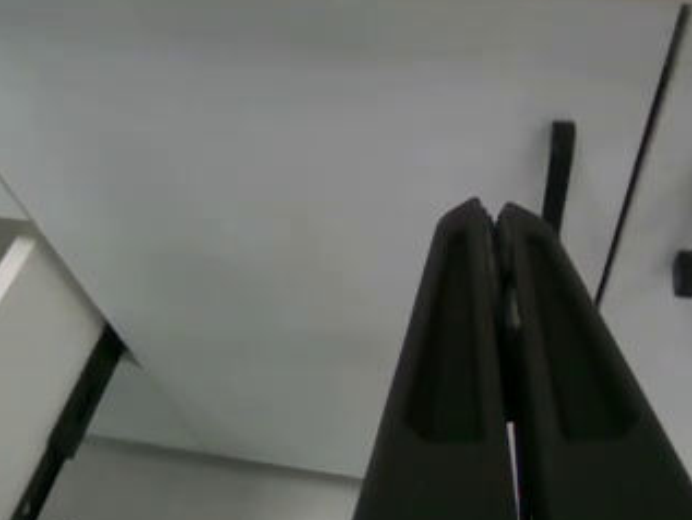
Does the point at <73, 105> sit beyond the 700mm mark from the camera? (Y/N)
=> N
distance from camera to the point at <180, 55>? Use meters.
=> 0.341m
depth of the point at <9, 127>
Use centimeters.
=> 42.4cm
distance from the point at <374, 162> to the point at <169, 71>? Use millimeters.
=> 107mm
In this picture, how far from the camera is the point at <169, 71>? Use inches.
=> 13.8in
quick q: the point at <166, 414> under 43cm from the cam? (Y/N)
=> N
